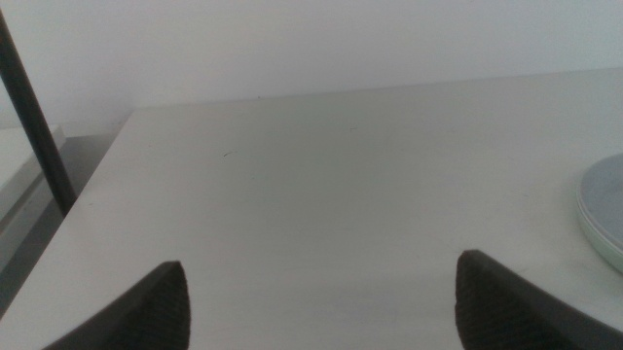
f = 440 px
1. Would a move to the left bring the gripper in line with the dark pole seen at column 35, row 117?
Yep.
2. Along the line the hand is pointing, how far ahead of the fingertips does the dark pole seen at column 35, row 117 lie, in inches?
About 11.1 inches.
